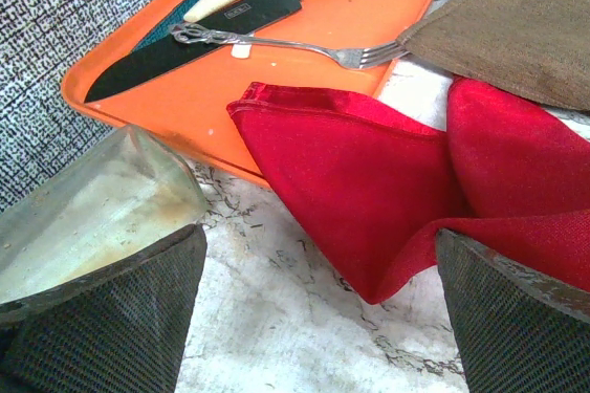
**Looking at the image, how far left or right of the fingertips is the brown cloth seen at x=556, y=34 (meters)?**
0.16 meters to the right

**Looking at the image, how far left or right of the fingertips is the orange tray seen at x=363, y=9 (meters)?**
0.04 meters to the right

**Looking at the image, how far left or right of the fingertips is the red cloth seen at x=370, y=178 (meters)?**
0.03 meters to the right

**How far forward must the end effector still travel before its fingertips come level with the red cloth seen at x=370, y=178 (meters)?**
0.08 meters

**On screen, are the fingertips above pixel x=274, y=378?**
yes

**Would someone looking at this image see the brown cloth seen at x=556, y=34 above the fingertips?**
yes

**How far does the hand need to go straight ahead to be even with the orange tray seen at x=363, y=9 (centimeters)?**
27 centimeters

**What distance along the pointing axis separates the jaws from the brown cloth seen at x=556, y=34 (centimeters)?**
17 centimeters

